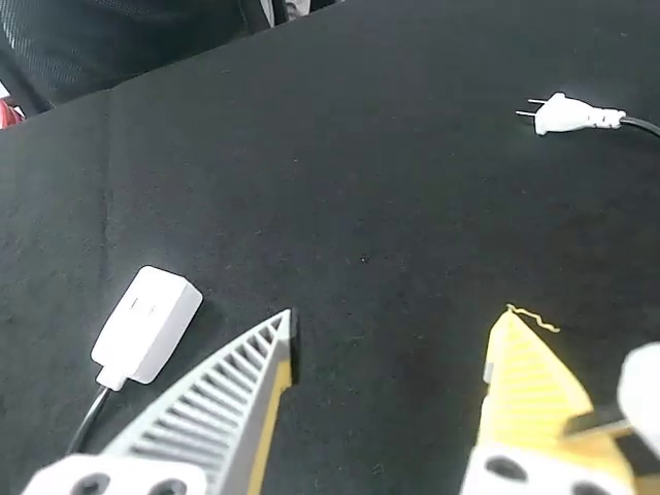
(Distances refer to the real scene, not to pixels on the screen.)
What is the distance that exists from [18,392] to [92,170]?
16.3cm

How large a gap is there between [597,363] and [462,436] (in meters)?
0.063

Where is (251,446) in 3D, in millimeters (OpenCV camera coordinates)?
(-13, 39, 90)

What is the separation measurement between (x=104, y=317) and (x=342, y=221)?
5.49 inches

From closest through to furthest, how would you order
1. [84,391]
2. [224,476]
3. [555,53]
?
[224,476] < [84,391] < [555,53]

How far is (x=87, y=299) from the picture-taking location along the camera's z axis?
0.869ft

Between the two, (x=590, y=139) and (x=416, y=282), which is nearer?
(x=416, y=282)

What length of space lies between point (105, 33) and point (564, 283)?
62.4 cm

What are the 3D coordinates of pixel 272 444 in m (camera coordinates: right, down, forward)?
(-0.019, 0.084, 0.195)

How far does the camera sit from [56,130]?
0.383 m

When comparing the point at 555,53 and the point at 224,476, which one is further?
the point at 555,53

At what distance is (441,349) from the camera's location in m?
0.205

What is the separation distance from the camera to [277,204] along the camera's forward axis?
0.281 metres

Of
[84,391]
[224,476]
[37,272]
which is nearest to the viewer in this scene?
[224,476]

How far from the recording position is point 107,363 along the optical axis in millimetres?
218

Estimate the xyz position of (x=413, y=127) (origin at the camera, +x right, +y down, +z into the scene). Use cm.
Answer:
(6.0, -7.3, 29.9)

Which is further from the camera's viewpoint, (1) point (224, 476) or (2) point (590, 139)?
(2) point (590, 139)

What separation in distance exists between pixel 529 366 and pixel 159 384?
174mm

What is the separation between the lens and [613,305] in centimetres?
20.2

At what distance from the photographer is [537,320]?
0.205m

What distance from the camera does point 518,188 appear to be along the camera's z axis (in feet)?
0.827

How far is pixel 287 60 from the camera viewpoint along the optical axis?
37.9 centimetres

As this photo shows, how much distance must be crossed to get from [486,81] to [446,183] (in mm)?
96
